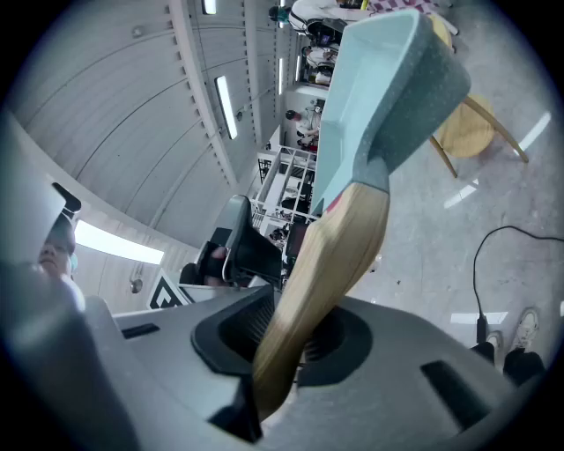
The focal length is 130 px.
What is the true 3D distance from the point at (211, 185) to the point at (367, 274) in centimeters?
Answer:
323 cm
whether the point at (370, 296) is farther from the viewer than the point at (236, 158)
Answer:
no
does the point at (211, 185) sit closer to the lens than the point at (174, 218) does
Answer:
no
